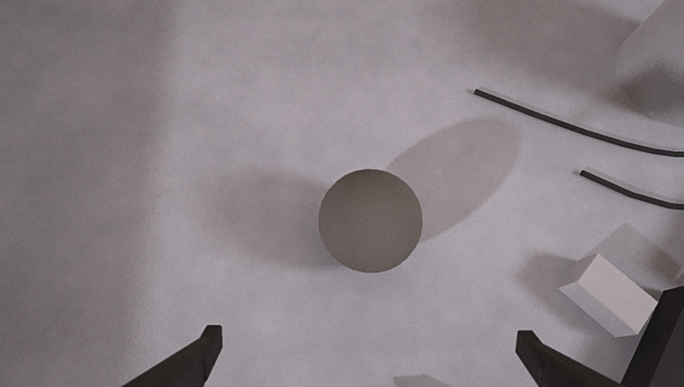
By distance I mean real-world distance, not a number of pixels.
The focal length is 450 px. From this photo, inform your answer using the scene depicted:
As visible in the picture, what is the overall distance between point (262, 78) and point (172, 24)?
80 millimetres

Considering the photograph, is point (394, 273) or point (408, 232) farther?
point (394, 273)

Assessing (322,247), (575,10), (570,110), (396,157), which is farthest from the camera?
(575,10)

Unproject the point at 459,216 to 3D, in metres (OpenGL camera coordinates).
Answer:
(0.074, -0.014, -0.281)

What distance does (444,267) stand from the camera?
26.7cm

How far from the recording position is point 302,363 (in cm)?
24.1

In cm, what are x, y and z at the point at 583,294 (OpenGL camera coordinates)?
(13.6, -5.7, -25.2)

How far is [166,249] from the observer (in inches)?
10.21

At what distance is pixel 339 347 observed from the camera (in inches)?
9.68

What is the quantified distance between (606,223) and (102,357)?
1.006 ft

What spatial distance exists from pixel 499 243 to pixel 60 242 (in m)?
0.259

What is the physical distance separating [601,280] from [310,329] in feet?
0.541

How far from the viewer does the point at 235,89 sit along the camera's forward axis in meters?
0.304

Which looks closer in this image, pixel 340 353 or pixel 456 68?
pixel 340 353

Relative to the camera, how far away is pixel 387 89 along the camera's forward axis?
31.4 cm

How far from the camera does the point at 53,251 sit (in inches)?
10.01

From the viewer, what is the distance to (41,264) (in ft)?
0.824
